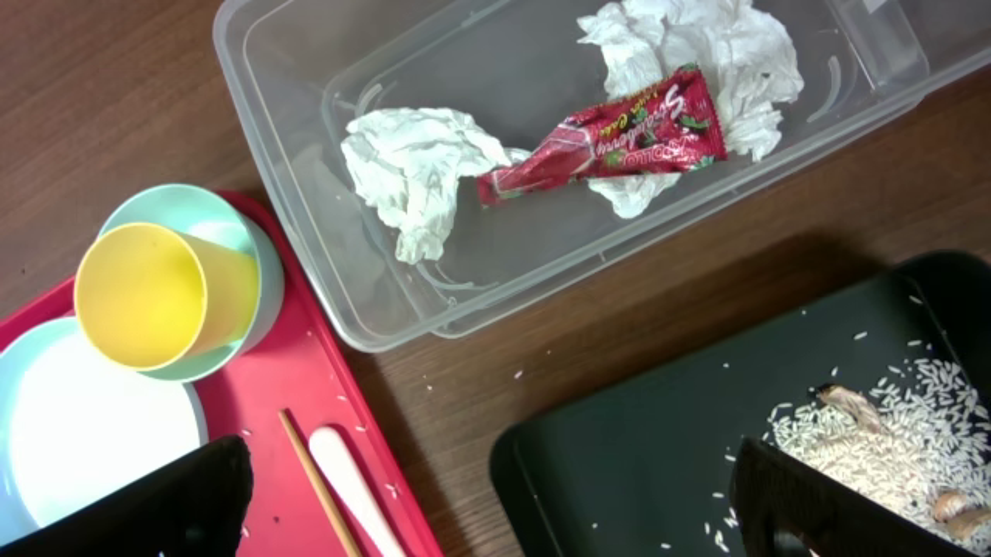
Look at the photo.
What's the forward offset of the red snack wrapper at (644, 133) from the fingertips along the tool axis? Answer in mm. Reply in plain English.
=> Along where the gripper points, the separation between its tips and the red snack wrapper at (644, 133) is 207 mm.
How much up or down, in end-effector terms, separates the jaws' aim from the black tray at (610, 469)? Answer in mm. Reply in plain English.
=> Seen from the wrist camera, the black tray at (610, 469) sits off the gripper axis vertically, at 158 mm down.
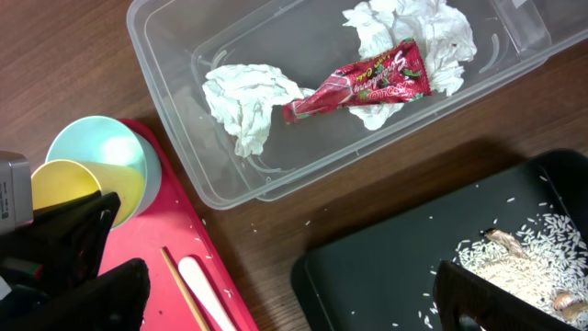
What's the forward offset of the red snack wrapper at (384, 79) from the fingertips along the tool axis? Answer in mm. Reply in plain English.
=> Along where the gripper points, the separation between its tips and the red snack wrapper at (384, 79) is 207 mm.
How much up or down, in end-effector terms, separates the jaws' aim from the black tray at (362, 279)? Answer in mm. Reply in plain English.
=> Seen from the wrist camera, the black tray at (362, 279) sits off the gripper axis vertically, at 157 mm down.
